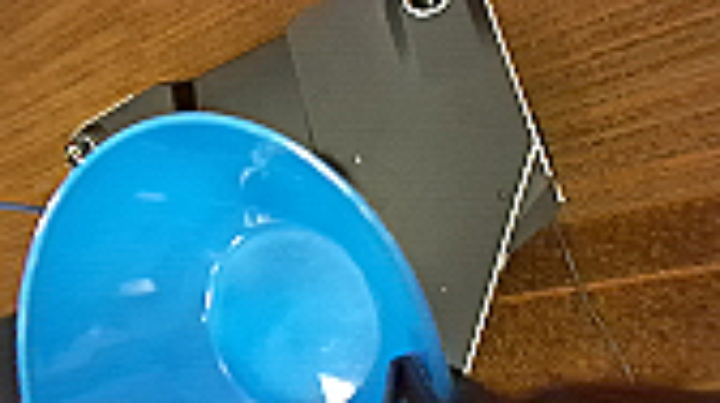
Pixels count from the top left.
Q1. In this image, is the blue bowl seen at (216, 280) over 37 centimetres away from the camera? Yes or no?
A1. No

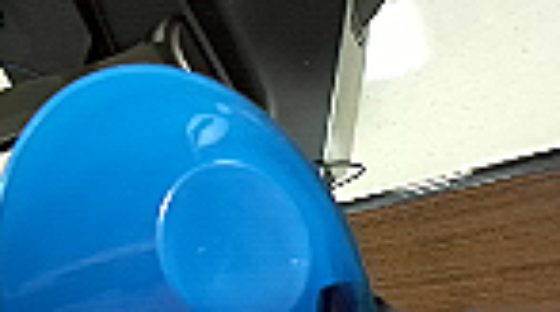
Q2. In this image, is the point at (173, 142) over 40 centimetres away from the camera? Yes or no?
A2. No

